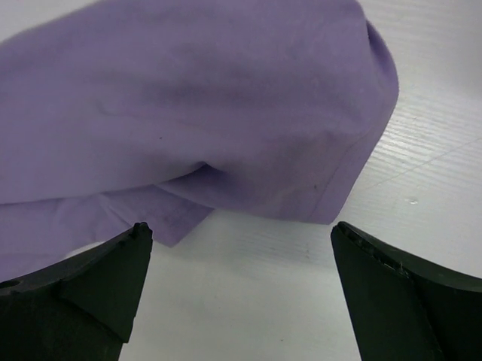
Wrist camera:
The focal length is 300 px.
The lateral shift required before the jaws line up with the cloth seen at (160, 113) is 5.9 cm to the left.
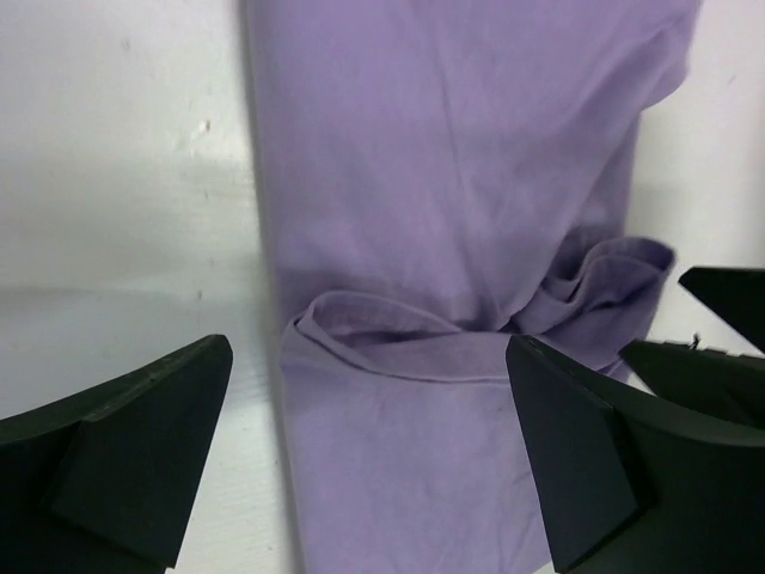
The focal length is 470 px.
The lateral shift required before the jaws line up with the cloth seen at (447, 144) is 3.4 cm to the right.
